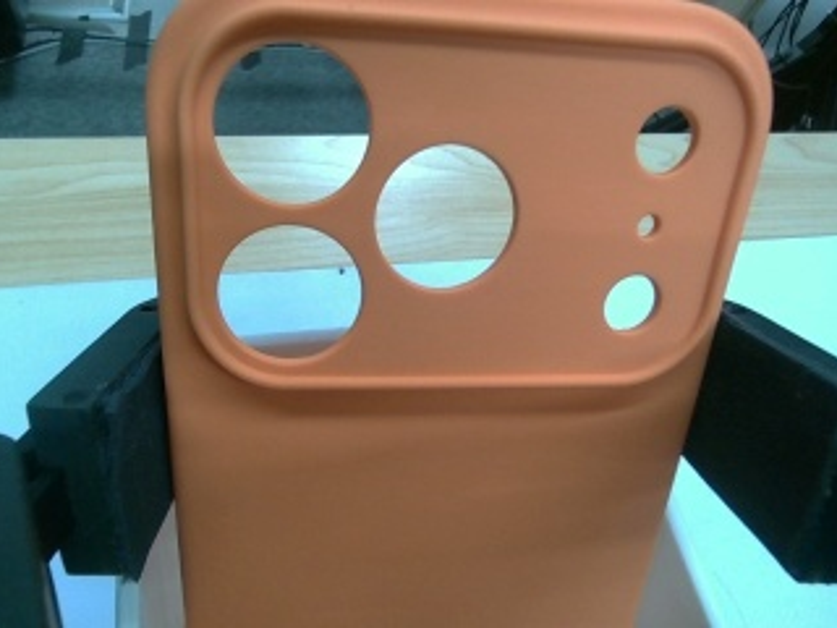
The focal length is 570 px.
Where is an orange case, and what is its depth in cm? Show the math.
Location: (422, 469)
Edge pixels: (160, 314), (715, 314)
Apparent size = 715 - 160 = 555 px
Real size ~ 7.5 cm
Distance = focal length * real size / apparent size = 570 * 7.5 / 555 = 7.7 cm
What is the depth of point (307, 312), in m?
0.229
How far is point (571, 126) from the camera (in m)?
0.069
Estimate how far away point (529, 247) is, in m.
0.074
